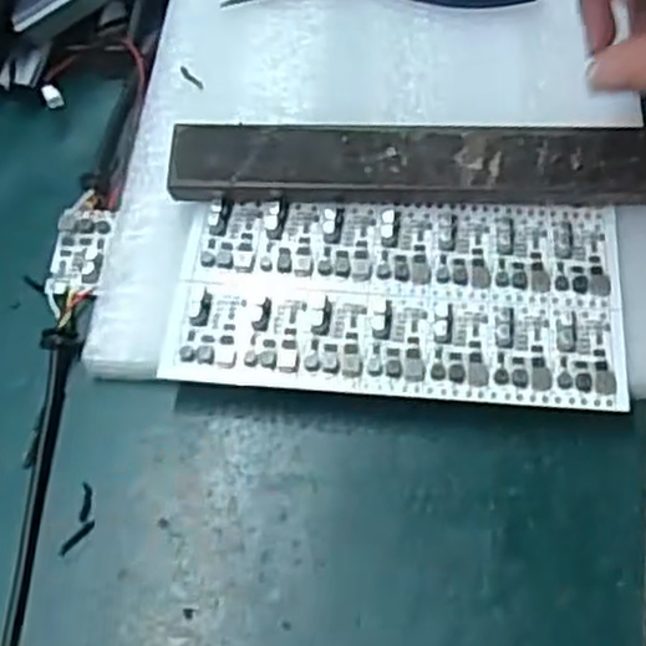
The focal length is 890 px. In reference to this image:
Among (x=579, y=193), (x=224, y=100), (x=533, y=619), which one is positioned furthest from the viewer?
(x=224, y=100)

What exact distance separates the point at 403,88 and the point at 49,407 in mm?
201

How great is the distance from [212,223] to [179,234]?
0.046ft

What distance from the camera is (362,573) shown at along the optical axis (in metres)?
0.328

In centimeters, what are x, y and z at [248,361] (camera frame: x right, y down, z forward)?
(-2.7, 1.4, 34.2)

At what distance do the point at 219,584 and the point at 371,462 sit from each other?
2.66 inches

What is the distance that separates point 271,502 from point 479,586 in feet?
0.262

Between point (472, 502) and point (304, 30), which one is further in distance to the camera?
point (304, 30)

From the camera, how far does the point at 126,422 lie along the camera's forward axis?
0.357 metres

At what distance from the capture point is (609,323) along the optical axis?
34.0 centimetres

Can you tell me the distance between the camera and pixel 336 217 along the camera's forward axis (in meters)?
0.363

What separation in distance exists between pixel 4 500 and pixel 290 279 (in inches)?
5.14

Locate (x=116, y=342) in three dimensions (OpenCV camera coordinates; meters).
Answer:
(-0.078, 0.006, 0.353)

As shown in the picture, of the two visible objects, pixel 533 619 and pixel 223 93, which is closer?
pixel 533 619

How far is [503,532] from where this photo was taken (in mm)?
330

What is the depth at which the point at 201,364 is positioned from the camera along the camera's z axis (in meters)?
0.343

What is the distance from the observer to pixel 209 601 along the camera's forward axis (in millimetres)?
328

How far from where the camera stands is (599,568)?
322mm

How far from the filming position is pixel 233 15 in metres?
0.417

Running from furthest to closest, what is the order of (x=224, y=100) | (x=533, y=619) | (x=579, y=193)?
(x=224, y=100), (x=579, y=193), (x=533, y=619)

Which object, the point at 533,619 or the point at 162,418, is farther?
the point at 162,418

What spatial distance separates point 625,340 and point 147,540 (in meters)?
0.190

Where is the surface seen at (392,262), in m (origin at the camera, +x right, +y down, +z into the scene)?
(0.028, -0.025, 0.356)
